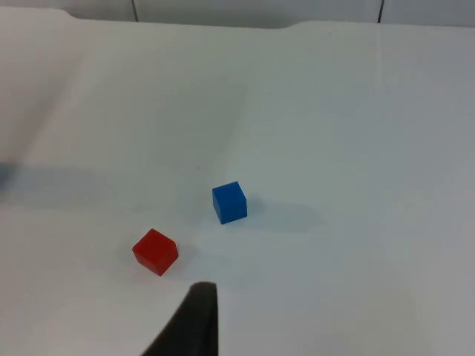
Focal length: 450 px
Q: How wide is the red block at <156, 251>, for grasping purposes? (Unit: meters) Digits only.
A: 0.038
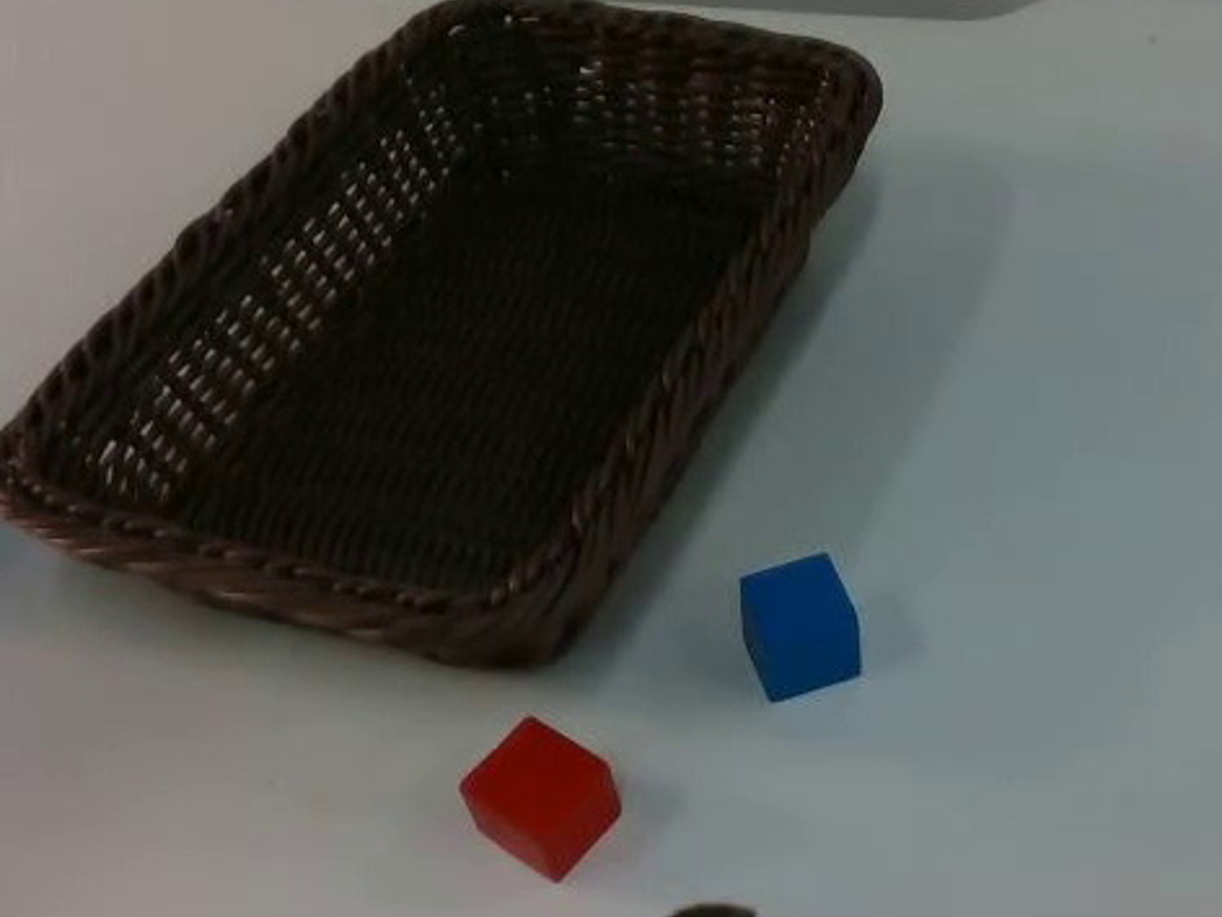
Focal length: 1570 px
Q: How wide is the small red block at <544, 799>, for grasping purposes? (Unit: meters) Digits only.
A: 0.038
